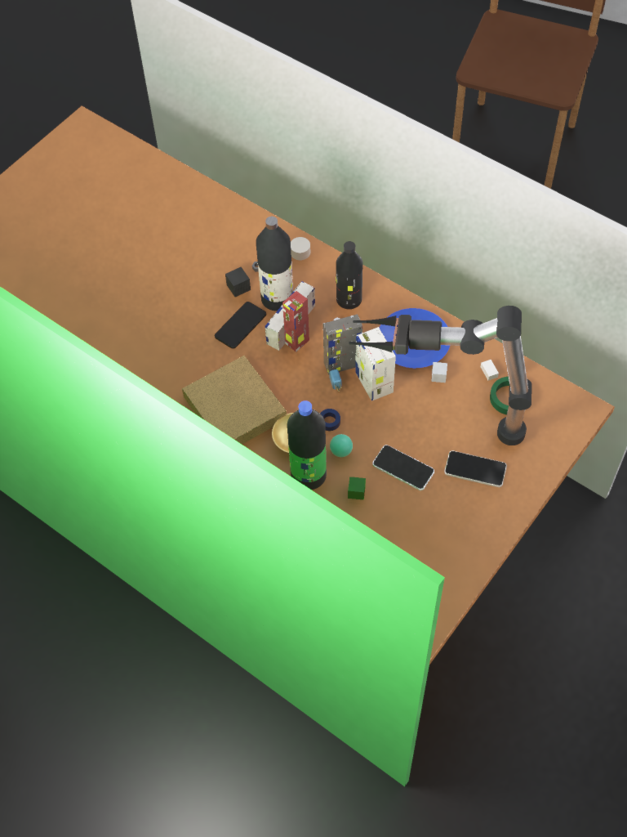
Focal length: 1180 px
* **Euclidean distance the ball at (341, 445) to the box at (339, 343):** 0.26 m
* **the box at (339, 343) depth estimate:** 2.96 m
* **depth reading for the ball at (341, 445):** 2.89 m
* **depth at the block at (489, 369):** 3.04 m
* **range to pixel (251, 420):** 2.94 m
* **pixel (306, 87) or pixel (313, 487) farther away:** Pixel (306, 87)
* **depth reading for pixel (514, 333):** 2.55 m
